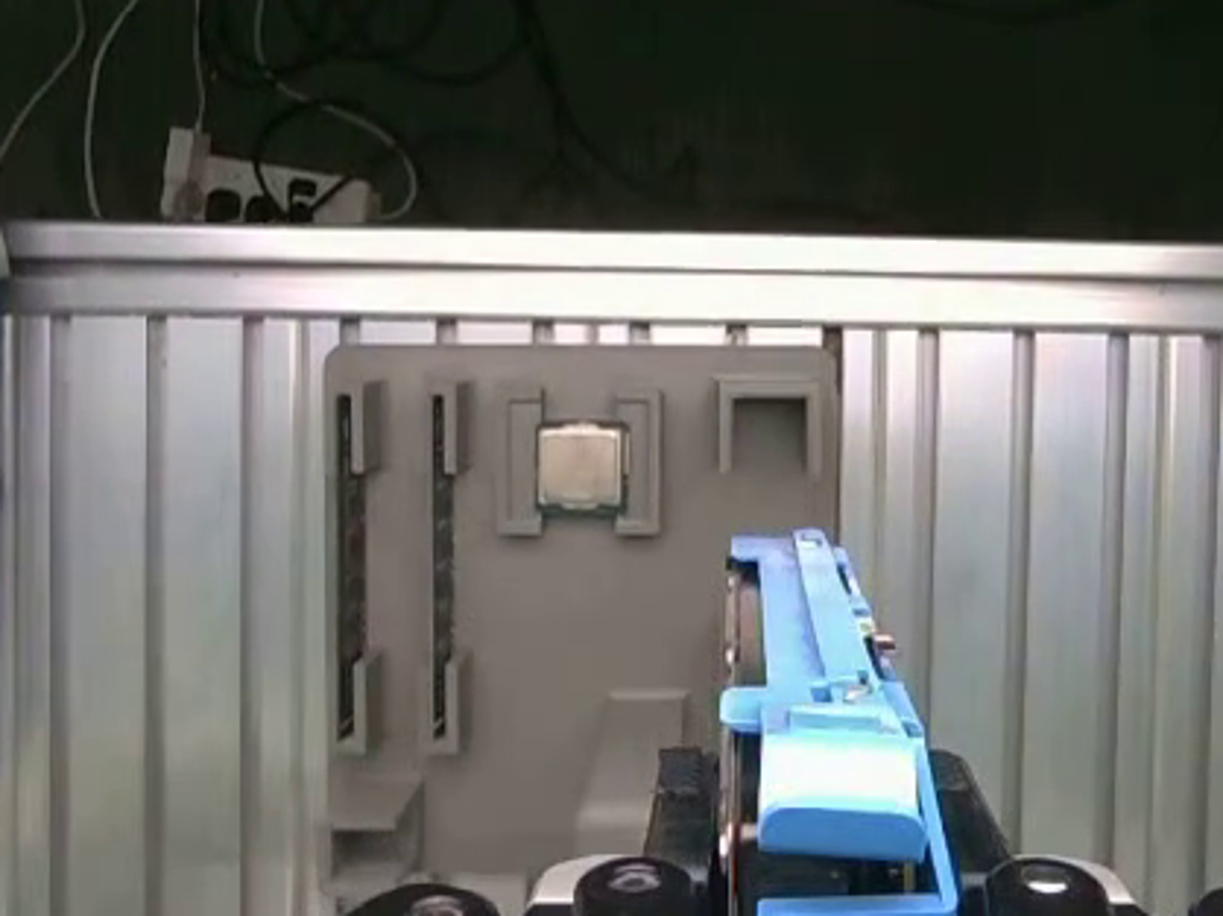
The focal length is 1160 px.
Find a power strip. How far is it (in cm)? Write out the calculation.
Pixel: (258, 179)
Opposite edges: (163, 173), (371, 185)
Apparent span = sqrt((371 - 163)**2 + (185 - 173)**2) = 208 px
True span ~ 22.2 cm
Distance = focal length * true span / apparent span = 1160 * 22.2 / 208 = 123.8 cm
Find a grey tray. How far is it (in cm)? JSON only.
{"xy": [478, 633], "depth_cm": 46.9}
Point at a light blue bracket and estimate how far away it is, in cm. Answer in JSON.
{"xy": [844, 765], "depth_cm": 13.2}
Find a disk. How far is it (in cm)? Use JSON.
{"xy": [806, 648], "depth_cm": 17.6}
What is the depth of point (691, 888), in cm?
11.1
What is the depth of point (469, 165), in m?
1.302
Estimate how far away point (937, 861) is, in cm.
12.3
